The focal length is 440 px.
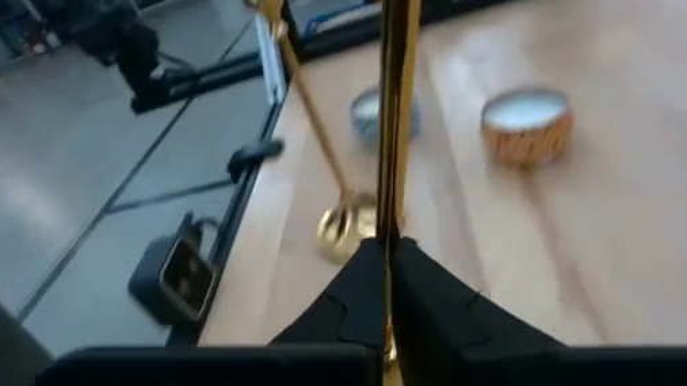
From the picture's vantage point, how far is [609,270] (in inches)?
9.10

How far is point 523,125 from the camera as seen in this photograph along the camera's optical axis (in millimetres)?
293

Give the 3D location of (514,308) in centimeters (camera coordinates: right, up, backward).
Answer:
(9.0, -6.1, -23.3)

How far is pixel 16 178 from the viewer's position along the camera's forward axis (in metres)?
3.189

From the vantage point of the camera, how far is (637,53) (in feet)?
1.244

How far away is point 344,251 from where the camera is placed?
0.300 meters

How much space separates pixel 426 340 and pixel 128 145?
3.257 meters

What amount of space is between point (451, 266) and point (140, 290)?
191mm

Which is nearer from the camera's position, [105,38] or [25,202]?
[105,38]

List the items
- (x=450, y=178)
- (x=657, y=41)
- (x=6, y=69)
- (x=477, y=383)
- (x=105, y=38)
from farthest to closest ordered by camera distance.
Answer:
1. (x=6, y=69)
2. (x=105, y=38)
3. (x=657, y=41)
4. (x=450, y=178)
5. (x=477, y=383)

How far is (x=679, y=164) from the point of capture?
27.0cm

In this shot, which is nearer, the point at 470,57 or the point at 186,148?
the point at 470,57

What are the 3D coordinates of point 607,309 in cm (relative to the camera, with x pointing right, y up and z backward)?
(12.9, -5.7, -21.6)

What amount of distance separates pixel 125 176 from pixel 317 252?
2585mm

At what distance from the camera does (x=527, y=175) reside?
1.004 ft

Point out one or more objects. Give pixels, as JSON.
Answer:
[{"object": "stem", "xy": [394, 96]}]

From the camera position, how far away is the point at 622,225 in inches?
9.83

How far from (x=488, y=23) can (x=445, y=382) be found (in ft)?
1.815
